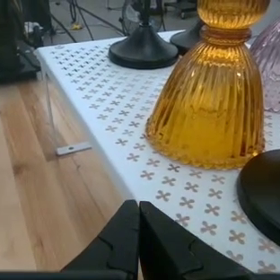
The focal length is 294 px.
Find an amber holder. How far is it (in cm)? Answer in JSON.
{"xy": [213, 90], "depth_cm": 14.6}
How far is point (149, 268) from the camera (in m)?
0.085
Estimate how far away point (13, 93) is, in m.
0.539
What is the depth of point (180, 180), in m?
0.143
